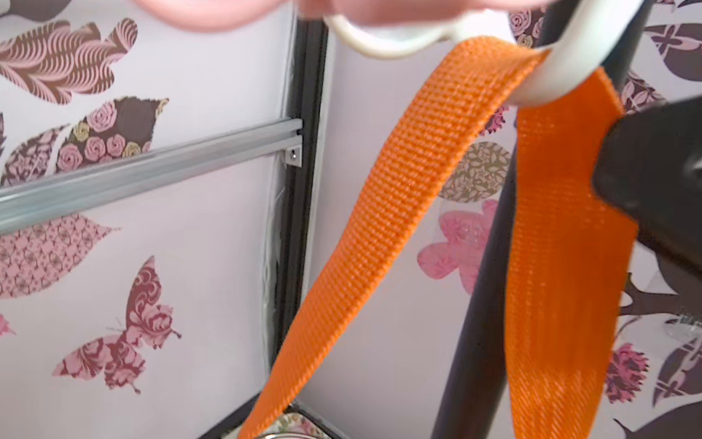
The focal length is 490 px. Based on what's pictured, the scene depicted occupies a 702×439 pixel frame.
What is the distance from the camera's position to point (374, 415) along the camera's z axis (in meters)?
0.78

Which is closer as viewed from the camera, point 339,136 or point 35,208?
point 35,208

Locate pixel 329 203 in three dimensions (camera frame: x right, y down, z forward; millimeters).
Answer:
(-38, -21, 742)

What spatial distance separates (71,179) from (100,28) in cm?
13.3

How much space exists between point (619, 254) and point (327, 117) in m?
0.59

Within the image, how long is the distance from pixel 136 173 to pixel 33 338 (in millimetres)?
200

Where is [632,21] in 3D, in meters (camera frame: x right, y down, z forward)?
(0.064, -0.043, 0.142)

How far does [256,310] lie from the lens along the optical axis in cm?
78.2

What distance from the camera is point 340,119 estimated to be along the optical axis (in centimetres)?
70.0

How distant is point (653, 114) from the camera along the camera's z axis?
118 millimetres

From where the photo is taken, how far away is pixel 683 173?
0.11m

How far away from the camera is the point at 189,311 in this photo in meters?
0.65

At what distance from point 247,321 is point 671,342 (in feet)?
1.70

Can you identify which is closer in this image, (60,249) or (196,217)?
(60,249)

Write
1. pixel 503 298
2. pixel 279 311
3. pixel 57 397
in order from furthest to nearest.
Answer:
pixel 279 311
pixel 57 397
pixel 503 298

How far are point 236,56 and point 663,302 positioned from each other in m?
0.50

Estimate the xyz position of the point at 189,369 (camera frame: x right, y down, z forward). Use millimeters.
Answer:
(-241, 208, 680)

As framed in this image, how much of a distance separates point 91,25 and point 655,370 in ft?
2.08

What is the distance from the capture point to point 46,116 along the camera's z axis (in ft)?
1.33

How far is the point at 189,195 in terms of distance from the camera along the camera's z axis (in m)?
0.59

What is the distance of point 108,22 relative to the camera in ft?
1.43

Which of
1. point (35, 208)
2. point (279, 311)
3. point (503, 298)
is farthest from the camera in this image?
point (279, 311)

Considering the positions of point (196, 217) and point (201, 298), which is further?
point (201, 298)
